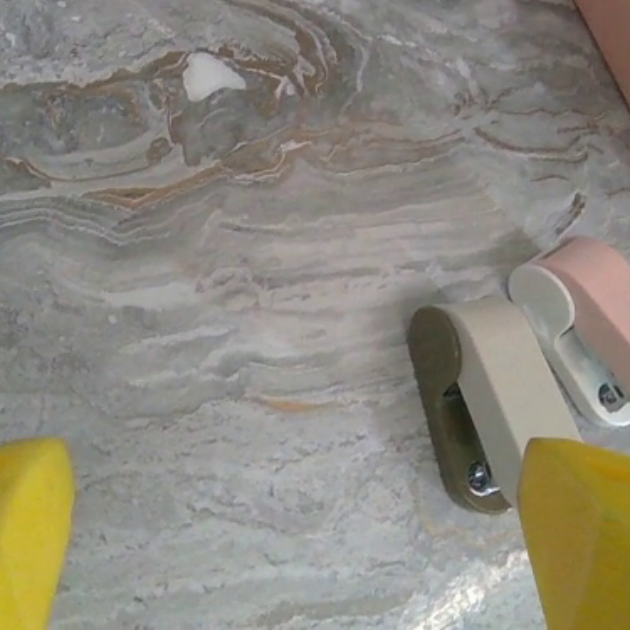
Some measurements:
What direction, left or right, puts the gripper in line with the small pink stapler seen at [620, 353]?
The small pink stapler seen at [620, 353]? right.
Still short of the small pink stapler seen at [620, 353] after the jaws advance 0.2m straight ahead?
no
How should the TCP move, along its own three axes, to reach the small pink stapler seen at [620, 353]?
The gripper should go 0.102m right, 0.053m down and 0.101m forward.
